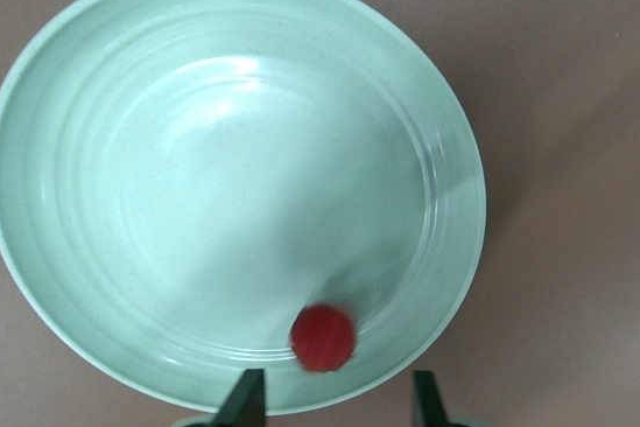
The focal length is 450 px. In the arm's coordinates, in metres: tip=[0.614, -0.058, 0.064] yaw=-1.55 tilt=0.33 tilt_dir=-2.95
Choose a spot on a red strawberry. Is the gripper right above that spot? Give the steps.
Red strawberry: at (322, 334)
Spot straight below the gripper: (336, 303)
Error right in the image ≈ -0.007 m
Error up in the image ≈ -0.009 m
Image right, in the arm's axes = (cos(yaw), sin(yaw)) = (cos(-1.55), sin(-1.55)) = (0.021, -1.000)
Image up, in the arm's axes = (-sin(yaw), cos(yaw)) = (1.000, 0.021)
Move = error right · image right + error up · image up = -0.007 · (0.021, -1.000) + (-0.009) · (1.000, 0.021) = (-0.009, 0.007) m
New position = tip + move = (0.614, -0.058) + (-0.009, 0.007) = (0.605, -0.051) m
Length of the move = √((-0.009)² + 0.007²) = 0.011 m
Lined up (within 0.02 m)? 0.011 < 0.02, so yes
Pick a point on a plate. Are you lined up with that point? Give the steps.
Plate: at (229, 152)
Spot straight below the gripper: (336, 303)
Error right in the image ≈ -0.042 m
Error up in the image ≈ 0.074 m
Image right, in the arm's axes = (cos(yaw), sin(yaw)) = (cos(-1.55), sin(-1.55)) = (0.021, -1.000)
Image up, in the arm's axes = (-sin(yaw), cos(yaw)) = (1.000, 0.021)
Move = error right · image right + error up · image up = -0.042 · (0.021, -1.000) + 0.074 · (1.000, 0.021) = (0.073, 0.044) m
New position = tip + move = (0.614, -0.058) + (0.073, 0.044) = (0.687, -0.014) m
Length of the move = √(0.073² + 0.044²) = 0.085 m
Lined up (within 0.02 m)? 0.085 ≥ 0.02, so no
